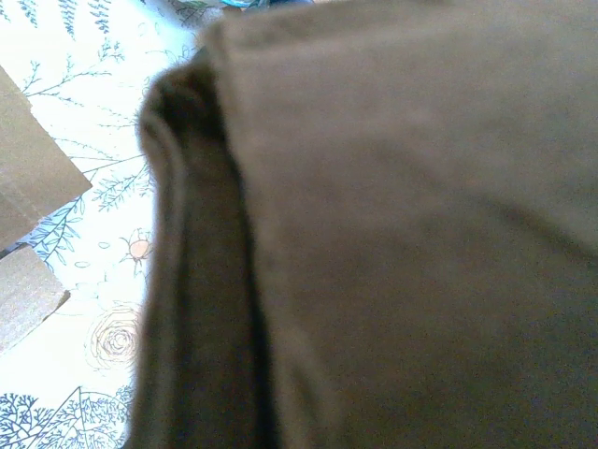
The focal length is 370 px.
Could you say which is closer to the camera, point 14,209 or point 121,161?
point 14,209

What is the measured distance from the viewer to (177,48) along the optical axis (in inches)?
10.63

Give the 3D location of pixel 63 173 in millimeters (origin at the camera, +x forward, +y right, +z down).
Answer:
(189, -125, -27)

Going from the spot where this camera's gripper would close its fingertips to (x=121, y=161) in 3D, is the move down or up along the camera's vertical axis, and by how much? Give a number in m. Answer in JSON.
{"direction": "up", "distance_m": 0.073}

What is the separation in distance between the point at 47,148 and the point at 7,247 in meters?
0.054

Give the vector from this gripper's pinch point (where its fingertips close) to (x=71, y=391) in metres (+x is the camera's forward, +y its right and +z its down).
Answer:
(0.088, -0.118, 0.049)

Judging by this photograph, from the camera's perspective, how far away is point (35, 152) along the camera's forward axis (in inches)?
7.11

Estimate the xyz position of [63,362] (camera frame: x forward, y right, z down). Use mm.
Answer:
(181, -120, 69)

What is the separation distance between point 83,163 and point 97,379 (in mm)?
119

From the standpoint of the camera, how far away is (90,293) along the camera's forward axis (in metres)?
0.196

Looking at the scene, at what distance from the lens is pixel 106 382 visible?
0.195m

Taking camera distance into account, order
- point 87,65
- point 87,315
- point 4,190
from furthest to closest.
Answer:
point 87,65
point 87,315
point 4,190

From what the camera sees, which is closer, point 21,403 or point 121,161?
point 21,403

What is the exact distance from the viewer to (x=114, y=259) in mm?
209

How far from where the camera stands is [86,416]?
7.28 inches

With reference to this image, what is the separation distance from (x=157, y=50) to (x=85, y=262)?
0.156 metres

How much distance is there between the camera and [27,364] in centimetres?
17.0

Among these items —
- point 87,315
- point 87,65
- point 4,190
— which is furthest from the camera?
point 87,65

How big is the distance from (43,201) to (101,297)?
0.195 ft

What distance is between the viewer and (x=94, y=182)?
0.208m

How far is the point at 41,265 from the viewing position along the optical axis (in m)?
0.179

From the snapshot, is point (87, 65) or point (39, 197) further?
point (87, 65)

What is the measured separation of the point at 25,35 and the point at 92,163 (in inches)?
2.86

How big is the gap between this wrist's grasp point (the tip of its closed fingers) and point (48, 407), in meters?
0.157

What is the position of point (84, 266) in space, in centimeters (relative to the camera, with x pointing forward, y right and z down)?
(19.6, -11.8, 2.2)

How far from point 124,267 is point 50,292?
0.130 feet
